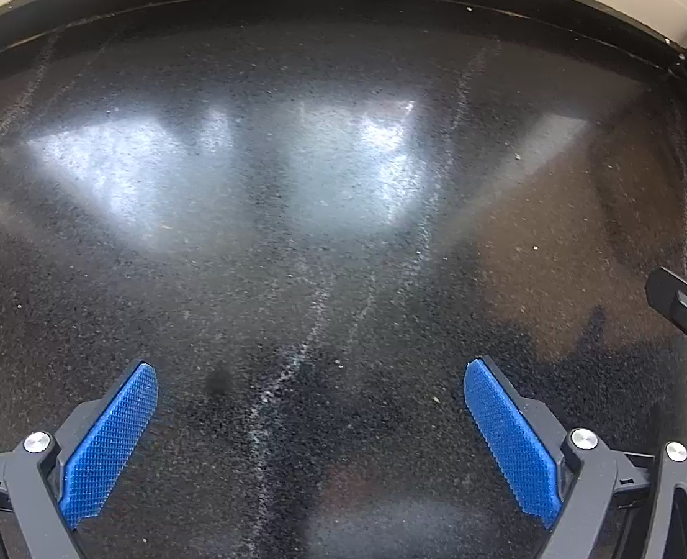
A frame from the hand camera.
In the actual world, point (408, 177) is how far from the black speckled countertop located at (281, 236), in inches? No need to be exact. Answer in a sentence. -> The black speckled countertop located at (281, 236) lies at a distance from point (408, 177) of about 3 in.
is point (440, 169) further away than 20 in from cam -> no
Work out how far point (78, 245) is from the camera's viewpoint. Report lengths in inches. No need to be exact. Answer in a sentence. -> Relative to the camera, point (78, 245) sits at a depth of 6 in.
